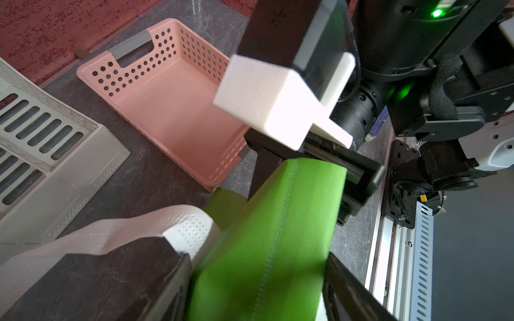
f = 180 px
> my fingertips and the green rim fabric at pixel (259, 276), less than 4 centimeters apart? Reply YES or NO.
YES
